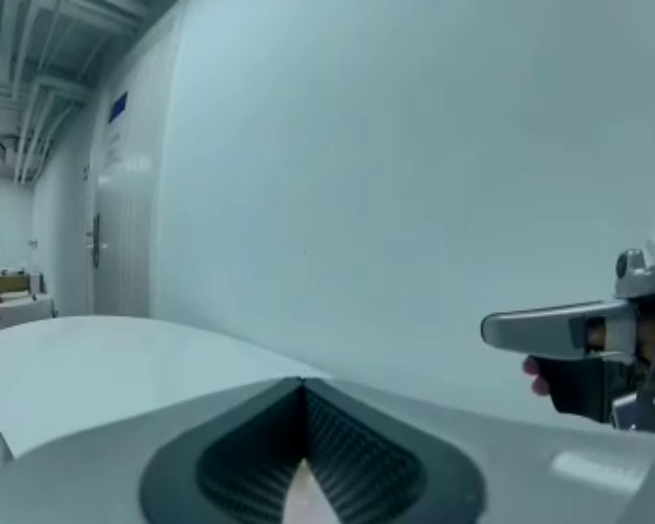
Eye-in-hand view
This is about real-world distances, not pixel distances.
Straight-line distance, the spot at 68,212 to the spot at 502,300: 108 in.
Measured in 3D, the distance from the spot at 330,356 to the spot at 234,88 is 29 in.
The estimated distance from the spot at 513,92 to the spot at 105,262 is 68 in.
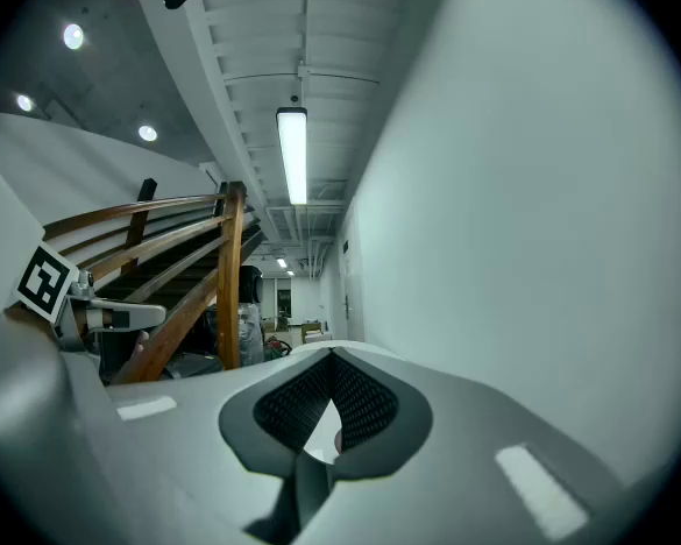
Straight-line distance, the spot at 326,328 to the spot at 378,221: 161 in.
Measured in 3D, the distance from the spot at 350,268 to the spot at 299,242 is 63 in.
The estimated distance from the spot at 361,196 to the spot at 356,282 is 32 in.
